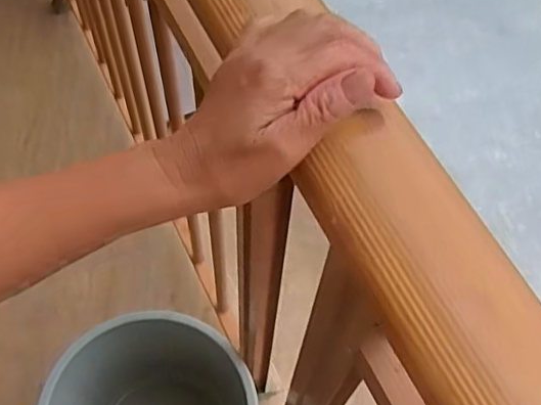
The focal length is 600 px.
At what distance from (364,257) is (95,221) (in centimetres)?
14.1

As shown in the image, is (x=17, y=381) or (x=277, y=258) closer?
(x=277, y=258)

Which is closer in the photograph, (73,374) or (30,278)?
(30,278)

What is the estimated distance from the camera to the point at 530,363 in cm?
26.6

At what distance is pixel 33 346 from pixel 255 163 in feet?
3.529

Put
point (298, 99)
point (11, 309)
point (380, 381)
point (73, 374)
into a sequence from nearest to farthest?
point (298, 99), point (380, 381), point (73, 374), point (11, 309)

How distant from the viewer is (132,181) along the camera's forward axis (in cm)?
30.5

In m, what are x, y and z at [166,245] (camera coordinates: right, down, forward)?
(-0.216, 0.090, 1.219)

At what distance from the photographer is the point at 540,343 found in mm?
267

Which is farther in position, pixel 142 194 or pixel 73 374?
pixel 73 374

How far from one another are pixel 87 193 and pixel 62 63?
1.475m

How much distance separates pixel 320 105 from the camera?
293mm

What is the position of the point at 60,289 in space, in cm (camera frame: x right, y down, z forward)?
(-43.2, 18.0, 120.2)

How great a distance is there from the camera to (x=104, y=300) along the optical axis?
1.231m

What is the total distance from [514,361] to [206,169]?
0.560 ft

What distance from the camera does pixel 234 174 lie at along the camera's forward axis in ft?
0.977

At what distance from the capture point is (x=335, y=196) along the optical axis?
0.313 meters

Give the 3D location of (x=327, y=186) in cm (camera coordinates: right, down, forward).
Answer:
(2.9, -0.8, 31.2)

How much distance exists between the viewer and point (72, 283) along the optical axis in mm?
1205

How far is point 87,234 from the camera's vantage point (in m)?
0.317

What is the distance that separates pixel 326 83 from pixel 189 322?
28.67 inches

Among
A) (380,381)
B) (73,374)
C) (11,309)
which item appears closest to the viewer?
(380,381)

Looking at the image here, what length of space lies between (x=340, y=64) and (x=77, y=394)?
2.515ft
